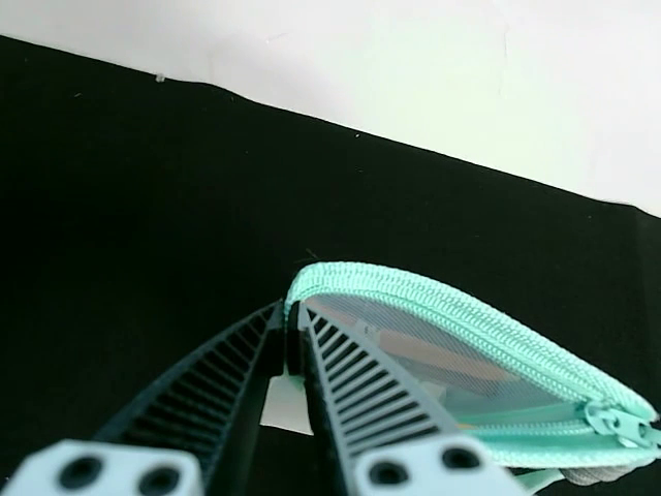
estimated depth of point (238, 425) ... 0.097 m
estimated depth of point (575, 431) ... 0.151 m
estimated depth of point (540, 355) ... 0.154 m
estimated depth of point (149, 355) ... 0.236 m
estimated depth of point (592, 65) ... 0.319 m
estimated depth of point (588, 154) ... 0.304 m
